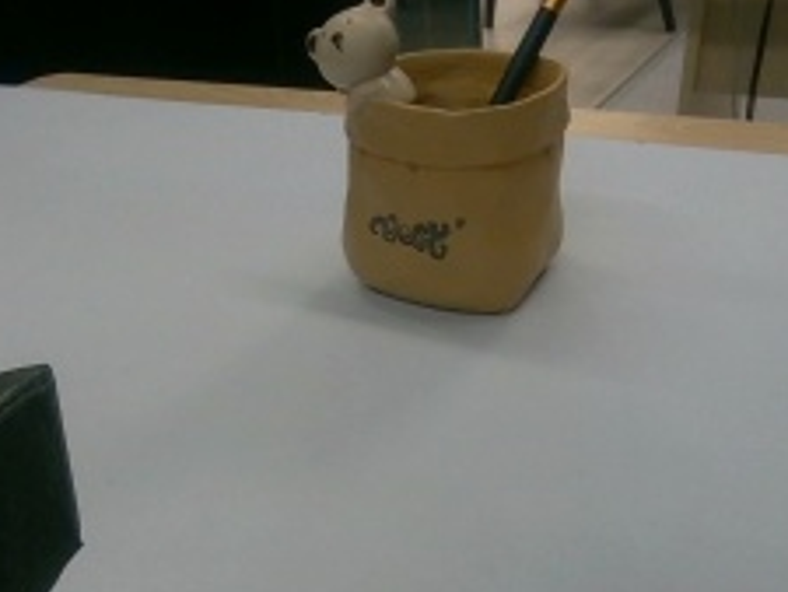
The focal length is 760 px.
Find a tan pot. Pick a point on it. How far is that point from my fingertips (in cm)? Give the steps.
Where the fingertips would meet: at (454, 454), depth ≈ 11.2 cm
Tan pot: at (457, 180), depth ≈ 25.2 cm
Forward = object depth - fingertip depth = 25.2 - 11.2 = 14.0 cm
Right of the fingertips ≈ 1.2 cm
Down from the fingertips ≈ -8.2 cm
Straight-line distance = √(forward² + right² + down²) = √(14.0² + 1.2² + (-8.2)²) = 16.3 cm
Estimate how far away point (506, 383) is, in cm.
24.9
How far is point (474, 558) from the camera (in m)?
0.19
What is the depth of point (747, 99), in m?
1.38
